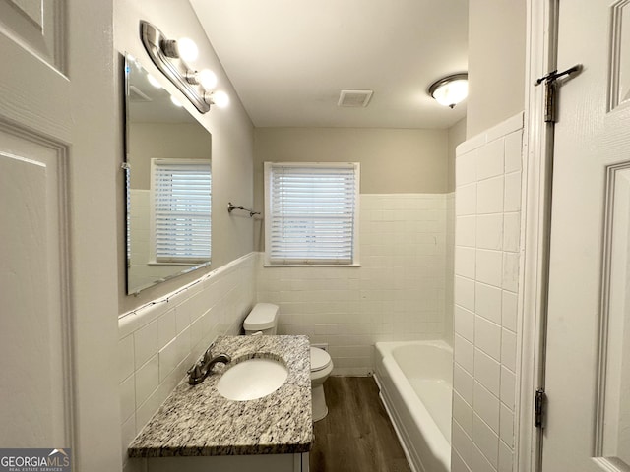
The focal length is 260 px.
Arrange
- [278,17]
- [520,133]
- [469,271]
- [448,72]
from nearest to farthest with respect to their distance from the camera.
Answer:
[520,133]
[469,271]
[278,17]
[448,72]

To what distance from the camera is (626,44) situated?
551 mm

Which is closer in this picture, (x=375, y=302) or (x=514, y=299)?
(x=514, y=299)

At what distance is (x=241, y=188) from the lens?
6.91 ft

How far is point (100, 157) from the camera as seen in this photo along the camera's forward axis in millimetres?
490

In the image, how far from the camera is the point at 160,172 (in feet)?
3.22

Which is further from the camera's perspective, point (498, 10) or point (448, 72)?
point (448, 72)

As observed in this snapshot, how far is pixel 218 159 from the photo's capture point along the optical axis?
156cm

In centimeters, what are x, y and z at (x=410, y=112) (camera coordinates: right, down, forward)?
(85, -109, 232)

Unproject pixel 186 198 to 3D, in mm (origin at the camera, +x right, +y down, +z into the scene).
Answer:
(-576, -170, 1175)

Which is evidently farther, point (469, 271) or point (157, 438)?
point (469, 271)

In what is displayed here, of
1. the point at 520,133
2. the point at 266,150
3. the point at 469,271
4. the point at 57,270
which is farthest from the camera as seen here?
the point at 266,150

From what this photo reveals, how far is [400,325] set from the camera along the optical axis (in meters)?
2.66

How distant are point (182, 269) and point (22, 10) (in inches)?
35.3

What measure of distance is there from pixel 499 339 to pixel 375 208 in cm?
190

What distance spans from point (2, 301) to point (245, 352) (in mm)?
1158

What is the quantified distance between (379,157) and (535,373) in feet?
7.40

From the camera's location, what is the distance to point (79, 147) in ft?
1.43

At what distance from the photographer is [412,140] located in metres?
2.66

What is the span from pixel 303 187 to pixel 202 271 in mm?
1550

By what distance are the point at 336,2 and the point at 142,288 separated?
1446 mm

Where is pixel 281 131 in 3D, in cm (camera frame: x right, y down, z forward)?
(-34, -105, 262)

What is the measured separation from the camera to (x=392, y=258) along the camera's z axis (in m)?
2.65
